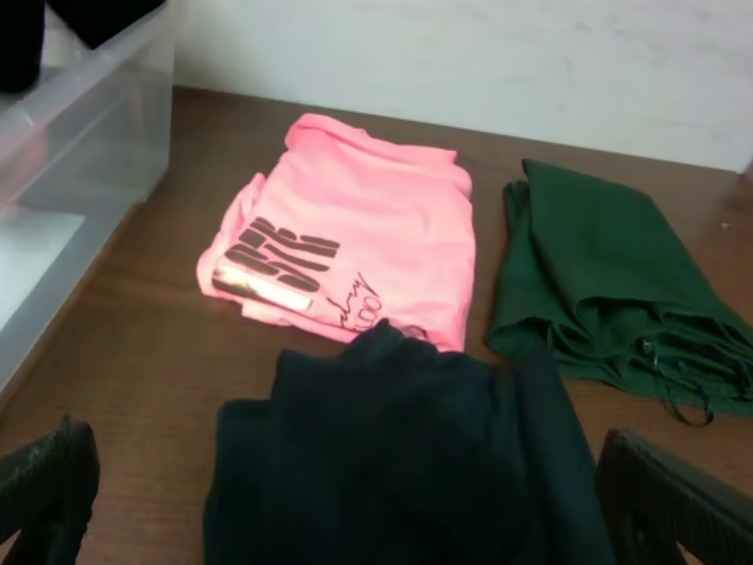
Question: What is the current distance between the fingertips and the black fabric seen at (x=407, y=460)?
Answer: Approximately 158 millimeters.

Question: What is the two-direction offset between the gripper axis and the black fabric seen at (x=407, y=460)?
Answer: Right 29 millimeters and down 107 millimeters.

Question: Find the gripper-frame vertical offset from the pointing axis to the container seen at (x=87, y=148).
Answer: Up 22 millimeters.

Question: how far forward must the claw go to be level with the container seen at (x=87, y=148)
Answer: Approximately 207 millimeters.

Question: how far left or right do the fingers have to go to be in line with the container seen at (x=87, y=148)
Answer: Left 142 millimeters.

